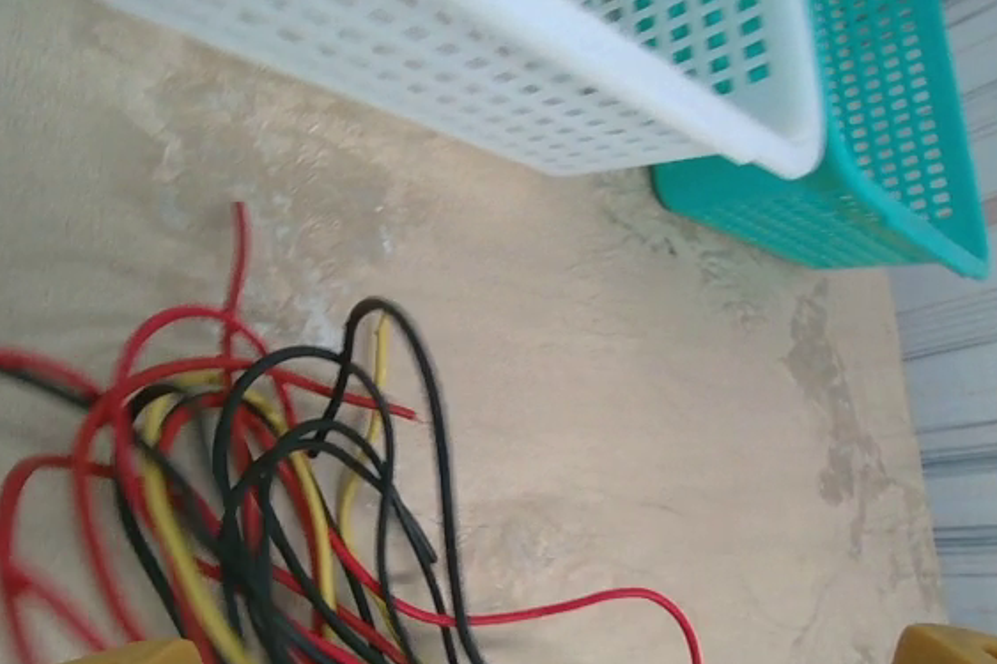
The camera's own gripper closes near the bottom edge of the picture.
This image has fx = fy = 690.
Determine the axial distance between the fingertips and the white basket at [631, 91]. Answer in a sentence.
The along-axis distance from the fingertips to the white basket at [631, 91] works out to 122 millimeters.
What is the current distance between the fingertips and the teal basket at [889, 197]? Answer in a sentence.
The distance separating the teal basket at [889, 197] from the fingertips is 293 millimeters.
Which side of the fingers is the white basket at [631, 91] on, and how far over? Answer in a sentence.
The side-to-side move that centers the gripper on the white basket at [631, 91] is 23 millimeters to the right.
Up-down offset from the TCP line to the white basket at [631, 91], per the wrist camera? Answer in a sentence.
In the eye-in-hand camera, the up/down gap between the gripper's aim and the white basket at [631, 91] is 68 millimeters up.
